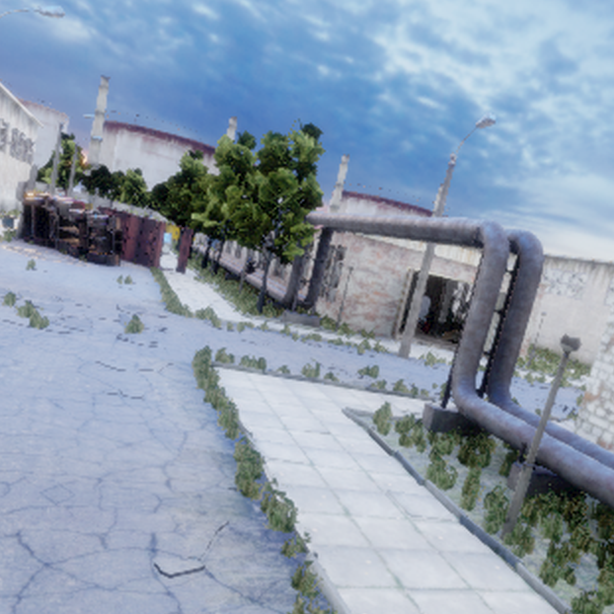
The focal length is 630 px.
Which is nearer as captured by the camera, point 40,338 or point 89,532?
point 89,532

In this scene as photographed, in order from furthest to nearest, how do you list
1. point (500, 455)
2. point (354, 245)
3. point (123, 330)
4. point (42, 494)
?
point (354, 245) > point (123, 330) > point (500, 455) > point (42, 494)

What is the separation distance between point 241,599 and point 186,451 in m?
4.15

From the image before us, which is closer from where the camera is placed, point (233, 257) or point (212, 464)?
point (212, 464)

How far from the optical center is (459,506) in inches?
410

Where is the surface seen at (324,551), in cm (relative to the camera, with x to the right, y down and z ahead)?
(24, 315, 776)

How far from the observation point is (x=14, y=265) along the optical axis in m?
29.3

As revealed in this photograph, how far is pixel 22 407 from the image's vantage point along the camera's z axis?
36.0 ft

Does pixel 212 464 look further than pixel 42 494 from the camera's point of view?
Yes

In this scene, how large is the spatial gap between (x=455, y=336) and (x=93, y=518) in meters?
36.6

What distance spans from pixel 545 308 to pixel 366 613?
49.4 metres

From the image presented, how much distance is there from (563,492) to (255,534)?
6333 mm

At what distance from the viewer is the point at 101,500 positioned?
317 inches

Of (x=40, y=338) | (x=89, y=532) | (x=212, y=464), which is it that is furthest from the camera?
(x=40, y=338)

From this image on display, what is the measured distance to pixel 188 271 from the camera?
49.2m

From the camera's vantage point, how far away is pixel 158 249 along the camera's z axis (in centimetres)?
4373

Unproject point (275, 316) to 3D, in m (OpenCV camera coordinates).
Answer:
(-1.46, 0.68, 32.47)

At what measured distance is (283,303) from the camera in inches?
1258

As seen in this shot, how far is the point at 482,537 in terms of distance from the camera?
9.05 metres

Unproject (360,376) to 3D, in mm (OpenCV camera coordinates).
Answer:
(1841, 2389, 20868)

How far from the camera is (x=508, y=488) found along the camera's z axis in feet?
39.4

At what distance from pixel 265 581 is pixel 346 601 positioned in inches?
36.6

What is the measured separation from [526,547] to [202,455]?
5306 millimetres
